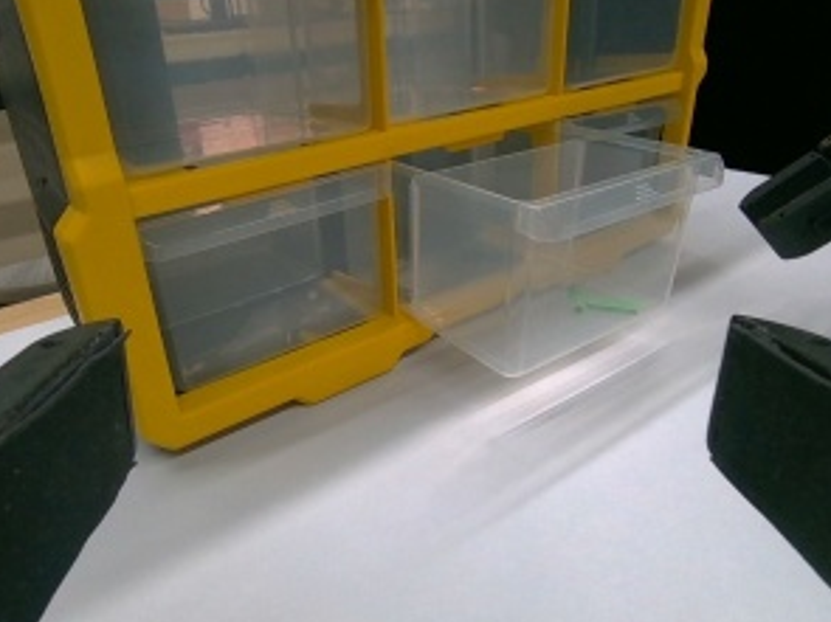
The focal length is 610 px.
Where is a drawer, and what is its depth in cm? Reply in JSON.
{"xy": [542, 254], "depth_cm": 24.1}
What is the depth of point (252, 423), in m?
0.285
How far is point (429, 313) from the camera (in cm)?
30.1
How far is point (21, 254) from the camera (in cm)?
128.4
